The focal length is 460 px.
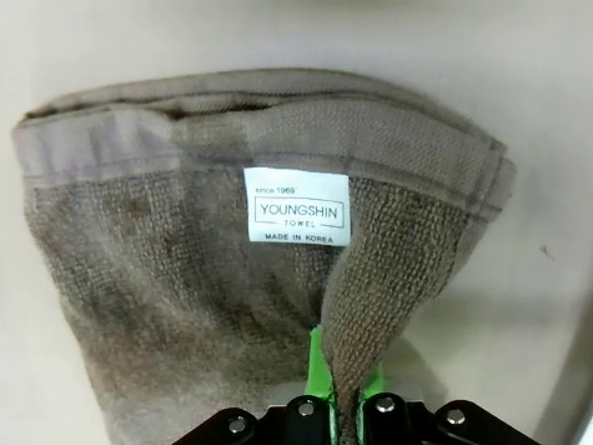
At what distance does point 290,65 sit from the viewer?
0.425 feet

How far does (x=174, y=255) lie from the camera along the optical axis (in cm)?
13.9

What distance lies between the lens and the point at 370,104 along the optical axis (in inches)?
4.55

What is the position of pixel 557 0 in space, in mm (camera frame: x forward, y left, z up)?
(105, -74, 64)

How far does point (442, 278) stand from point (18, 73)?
0.560 feet

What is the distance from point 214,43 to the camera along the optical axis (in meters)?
0.13

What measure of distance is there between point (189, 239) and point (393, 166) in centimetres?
6.5

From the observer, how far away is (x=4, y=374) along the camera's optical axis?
8.93 inches

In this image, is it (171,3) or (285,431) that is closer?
(285,431)

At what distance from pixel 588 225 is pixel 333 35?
99 mm

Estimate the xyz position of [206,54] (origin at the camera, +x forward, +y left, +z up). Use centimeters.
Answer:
(13.4, 2.8, 5.2)

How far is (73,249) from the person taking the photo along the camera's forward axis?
0.15 m

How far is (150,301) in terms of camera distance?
0.486 ft

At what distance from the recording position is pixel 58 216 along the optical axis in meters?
0.15

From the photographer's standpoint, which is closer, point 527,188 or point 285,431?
point 285,431

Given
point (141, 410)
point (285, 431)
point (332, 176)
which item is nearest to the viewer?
point (285, 431)

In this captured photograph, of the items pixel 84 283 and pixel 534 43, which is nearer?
pixel 534 43

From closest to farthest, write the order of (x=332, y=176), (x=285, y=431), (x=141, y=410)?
(x=285, y=431)
(x=332, y=176)
(x=141, y=410)

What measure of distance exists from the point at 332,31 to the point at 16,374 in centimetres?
24.7

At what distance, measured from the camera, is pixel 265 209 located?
0.13 m

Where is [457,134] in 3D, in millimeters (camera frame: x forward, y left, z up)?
(119, -44, 24)

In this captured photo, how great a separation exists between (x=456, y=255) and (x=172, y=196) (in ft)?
0.28

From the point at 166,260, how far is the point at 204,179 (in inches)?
1.16
